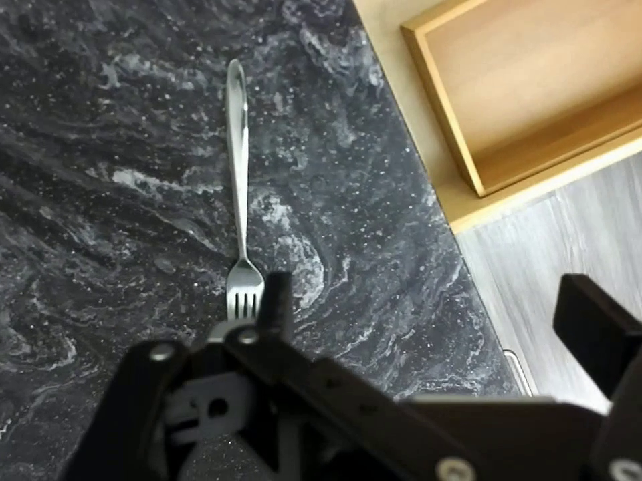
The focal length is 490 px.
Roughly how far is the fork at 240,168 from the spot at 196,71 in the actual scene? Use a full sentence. The actual distance between the fork at 240,168 and the spot at 196,71 is close to 2.4 in.
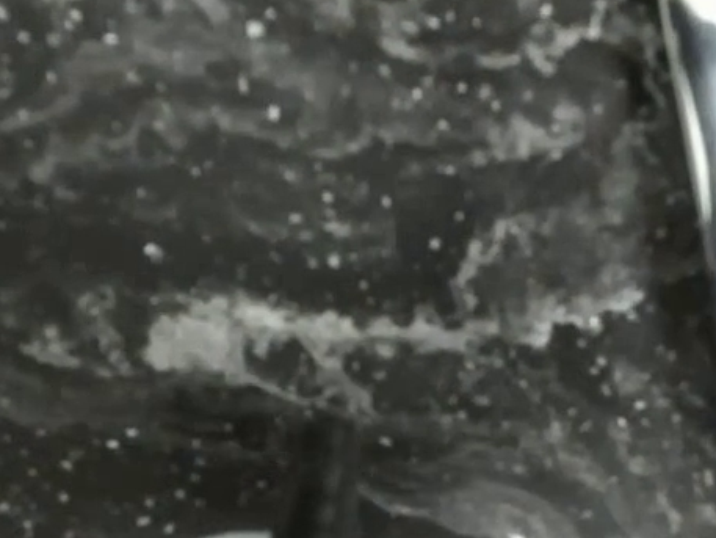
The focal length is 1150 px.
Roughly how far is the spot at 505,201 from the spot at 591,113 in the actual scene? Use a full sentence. The actual distance between the spot at 505,201 and the spot at 591,113 is close to 0.6 in.
